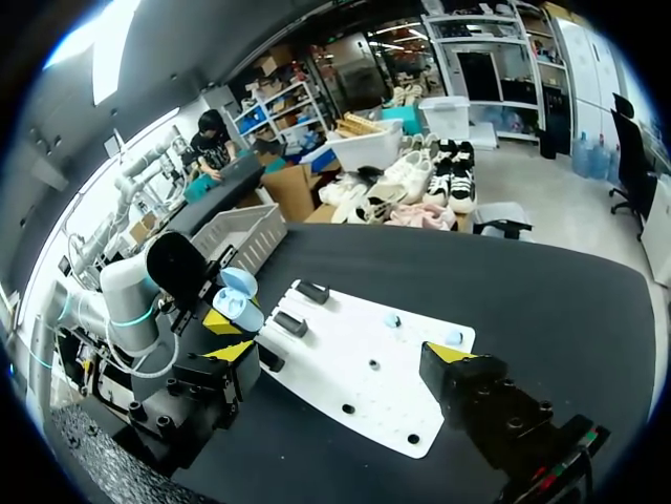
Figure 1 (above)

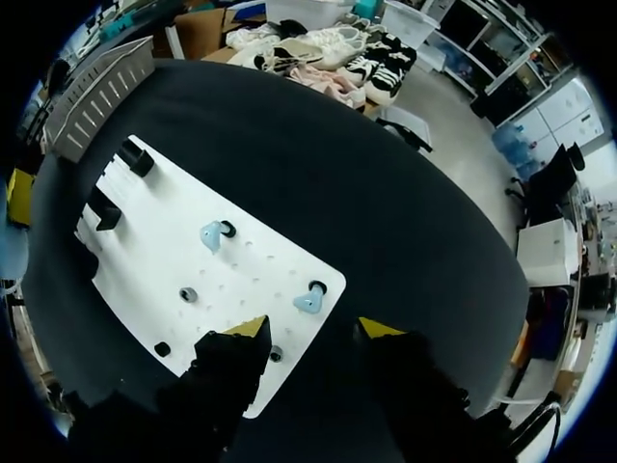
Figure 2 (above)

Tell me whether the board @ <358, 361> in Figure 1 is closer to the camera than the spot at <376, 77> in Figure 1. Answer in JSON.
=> {"answer": true}
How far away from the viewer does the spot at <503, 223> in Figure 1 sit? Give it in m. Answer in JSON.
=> {"answer_m": 1.01}
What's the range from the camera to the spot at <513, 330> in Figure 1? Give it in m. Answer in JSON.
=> {"answer_m": 0.20}
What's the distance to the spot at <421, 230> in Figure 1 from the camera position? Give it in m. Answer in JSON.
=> {"answer_m": 0.37}
